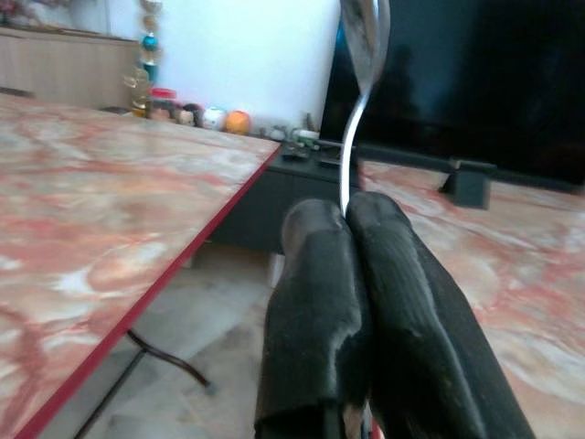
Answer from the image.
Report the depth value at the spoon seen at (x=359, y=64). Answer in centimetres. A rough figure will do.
11 cm
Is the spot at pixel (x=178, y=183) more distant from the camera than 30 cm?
Yep
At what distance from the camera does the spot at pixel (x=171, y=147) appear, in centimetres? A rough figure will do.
77 cm
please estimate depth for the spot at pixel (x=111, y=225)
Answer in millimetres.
423 mm
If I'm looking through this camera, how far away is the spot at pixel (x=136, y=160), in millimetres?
651 mm
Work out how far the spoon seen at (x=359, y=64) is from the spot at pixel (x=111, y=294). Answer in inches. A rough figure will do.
11 in
